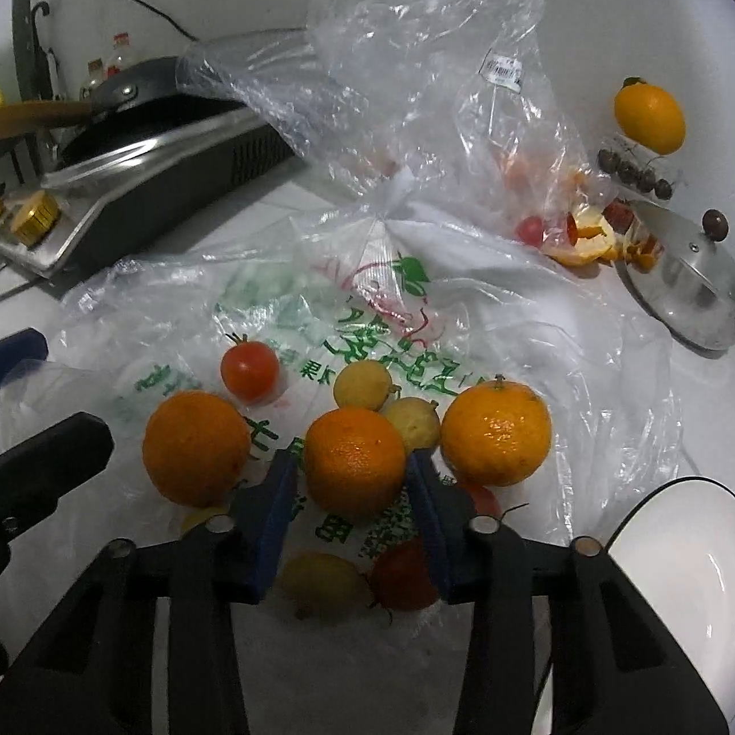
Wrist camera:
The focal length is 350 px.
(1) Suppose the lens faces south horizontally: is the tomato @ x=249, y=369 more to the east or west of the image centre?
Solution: east
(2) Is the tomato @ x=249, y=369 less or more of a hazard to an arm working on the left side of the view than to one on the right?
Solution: more
